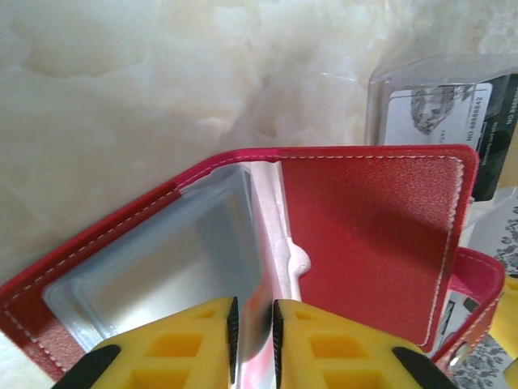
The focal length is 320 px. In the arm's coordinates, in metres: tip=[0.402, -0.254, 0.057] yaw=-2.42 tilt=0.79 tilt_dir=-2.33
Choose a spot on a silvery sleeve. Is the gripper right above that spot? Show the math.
Silvery sleeve: pixel (154, 275)
Going straight down, the gripper lands at: (198, 272)
Error right in the image ≈ -0.016 m
Error up in the image ≈ 0.005 m
Image right, in the arm's axes = (cos(yaw), sin(yaw)) = (cos(-2.42), sin(-2.42)) = (-0.751, -0.661)
Image up, in the arm's axes = (-sin(yaw), cos(yaw)) = (0.661, -0.751)
Move = error right * image right + error up * image up = -0.016 * (-0.751, -0.661) + 0.005 * (0.661, -0.751) = (0.015, 0.007) m
Goal = tip + move = (0.402, -0.254) + (0.015, 0.007) = (0.417, -0.247) m
Distance to move = sqrt(0.015^2 + 0.007^2) = 0.017 m
Lined up (within 0.02 m)? 0.017 < 0.02, so yes
